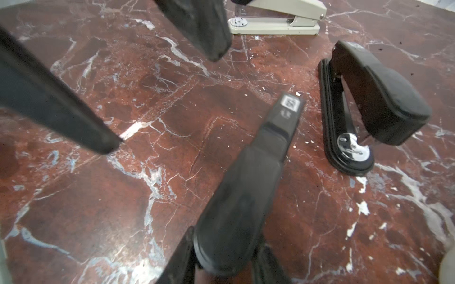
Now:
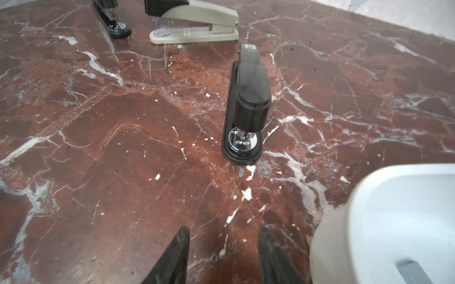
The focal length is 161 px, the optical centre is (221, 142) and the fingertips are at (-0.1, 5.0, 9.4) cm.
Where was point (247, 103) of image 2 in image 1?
[406, 114]
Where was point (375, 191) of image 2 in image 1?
out of view
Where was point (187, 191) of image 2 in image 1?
[298, 196]
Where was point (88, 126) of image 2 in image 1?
[185, 115]
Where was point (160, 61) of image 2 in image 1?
[240, 52]
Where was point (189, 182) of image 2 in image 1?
[299, 187]
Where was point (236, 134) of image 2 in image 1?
[346, 141]
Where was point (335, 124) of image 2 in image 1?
[448, 141]
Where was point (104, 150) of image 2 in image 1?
[206, 143]
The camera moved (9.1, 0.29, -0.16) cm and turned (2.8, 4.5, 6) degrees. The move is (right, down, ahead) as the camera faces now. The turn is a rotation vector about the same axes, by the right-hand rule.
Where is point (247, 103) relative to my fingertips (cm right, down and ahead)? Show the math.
Same point in image 1: (406, 114)
Lens distortion: small
With the camera's turn undone = (406, 114) rotated by (-2.8, -4.5, -6) degrees = (374, 107)
Parallax in x = 374 - 247 = 127 px
Pixels from centre = 374 - 221 = 153 px
Depth = (focal length * move right - pixels from centre * move ahead) / parallax = (161 * 9.1 - 153 * (-0.16)) / 127 = (1465.1 - (-24.48)) / 127 = 1489.58 / 127 = 11.7 cm
Right of the camera = (x - centre x) * depth / focal length = (247 - 221) * 11.7 / 161 = 1.9 cm
Down from the camera = (y - centre y) * depth / focal length = (103 - 142) * 11.7 / 161 = -2.8 cm
Offset = (right, down, depth) - fingertips = (1.9, -2.8, 11.7) - (-0.1, 5.0, 9.4) = (2.0, -7.8, 2.3) cm
If I closed now, would that point be between the fingertips? no
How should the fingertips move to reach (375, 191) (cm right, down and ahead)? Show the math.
Same point in image 1: out of view, so can't triangulate
Depth ~ 8.2 cm
Right of the camera ~ 7.9 cm
Down from the camera ~ 2.3 cm
Offset = (right, down, depth) - fingertips = (7.9, 2.3, 8.2) - (-0.1, 5.0, 9.4) = (8.0, -2.7, -1.2) cm
If I closed now, would that point be between the fingertips? no
